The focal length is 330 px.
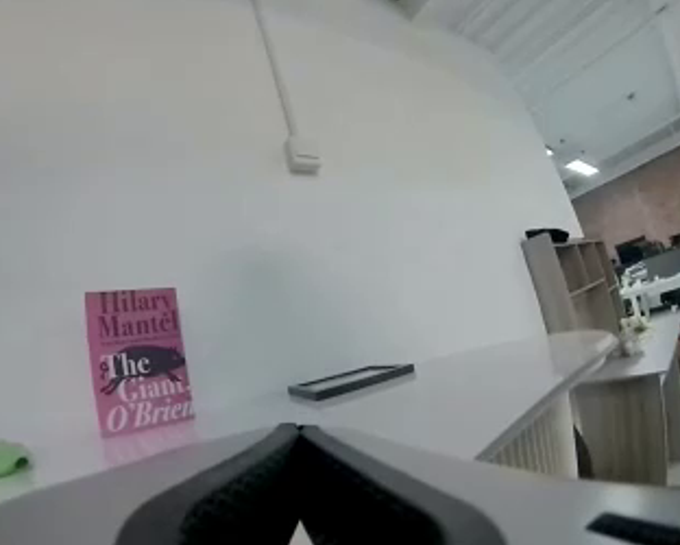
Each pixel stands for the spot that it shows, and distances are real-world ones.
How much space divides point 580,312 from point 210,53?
1.829 meters

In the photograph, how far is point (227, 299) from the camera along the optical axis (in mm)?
627

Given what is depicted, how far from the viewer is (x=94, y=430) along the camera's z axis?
1.398ft

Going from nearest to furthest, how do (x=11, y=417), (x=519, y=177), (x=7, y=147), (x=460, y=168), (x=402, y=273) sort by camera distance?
(x=11, y=417) → (x=7, y=147) → (x=402, y=273) → (x=460, y=168) → (x=519, y=177)

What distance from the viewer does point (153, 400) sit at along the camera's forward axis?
46.1cm

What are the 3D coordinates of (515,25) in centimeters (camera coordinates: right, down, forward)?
(128.8, -170.6, 188.9)

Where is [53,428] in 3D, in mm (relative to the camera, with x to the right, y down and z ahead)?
(-464, 267, 392)

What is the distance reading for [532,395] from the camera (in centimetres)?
28.1

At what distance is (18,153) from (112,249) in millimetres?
315

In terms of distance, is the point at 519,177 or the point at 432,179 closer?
the point at 432,179

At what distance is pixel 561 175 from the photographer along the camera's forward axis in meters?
4.647

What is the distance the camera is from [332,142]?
3.004ft

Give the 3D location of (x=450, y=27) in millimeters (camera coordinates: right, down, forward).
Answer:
(764, -1580, 1832)

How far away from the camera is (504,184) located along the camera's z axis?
4.621 feet

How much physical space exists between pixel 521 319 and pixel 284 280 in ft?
3.031

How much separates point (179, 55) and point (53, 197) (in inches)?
21.14

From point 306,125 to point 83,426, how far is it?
35.16 inches

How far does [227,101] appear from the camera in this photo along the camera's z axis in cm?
77.4

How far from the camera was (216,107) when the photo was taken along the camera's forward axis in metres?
0.750

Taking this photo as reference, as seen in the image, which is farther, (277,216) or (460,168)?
(460,168)

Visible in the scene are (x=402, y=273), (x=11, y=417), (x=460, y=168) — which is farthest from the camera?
(x=460, y=168)

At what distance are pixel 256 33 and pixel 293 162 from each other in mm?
546

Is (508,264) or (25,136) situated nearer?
(25,136)
